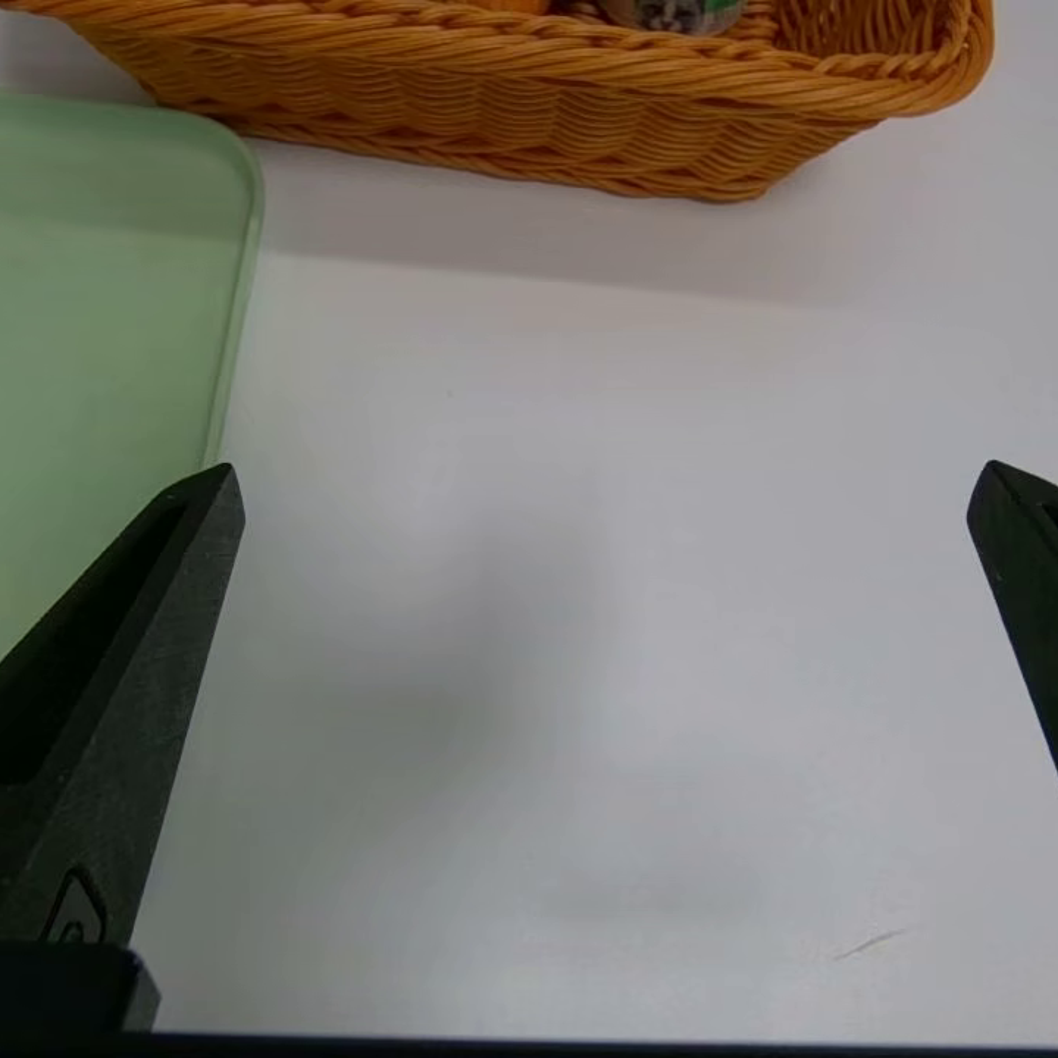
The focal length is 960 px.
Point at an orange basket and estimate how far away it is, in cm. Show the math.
Location: (529, 97)
Edges: (157, 100), (957, 100)
Size in pixels = 957 - 157 = 800 px
Real size ~ 25.5 cm
Depth = focal length * real size / size in pixels = 960 * 25.5 / 800 = 30.6 cm
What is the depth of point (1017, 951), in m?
0.267
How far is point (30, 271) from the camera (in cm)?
30.8
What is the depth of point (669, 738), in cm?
27.9
